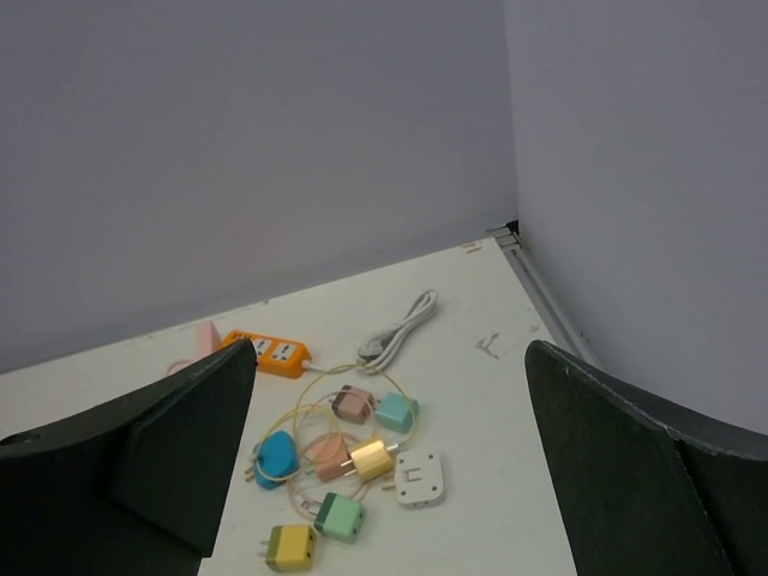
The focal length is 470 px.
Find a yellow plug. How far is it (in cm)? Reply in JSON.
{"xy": [289, 545], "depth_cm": 50.5}
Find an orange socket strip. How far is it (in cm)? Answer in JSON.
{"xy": [281, 357], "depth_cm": 72.4}
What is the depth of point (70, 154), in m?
0.712
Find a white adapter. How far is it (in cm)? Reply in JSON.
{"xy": [420, 485], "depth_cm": 53.7}
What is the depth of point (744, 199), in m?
0.341
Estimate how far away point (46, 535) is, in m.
0.064
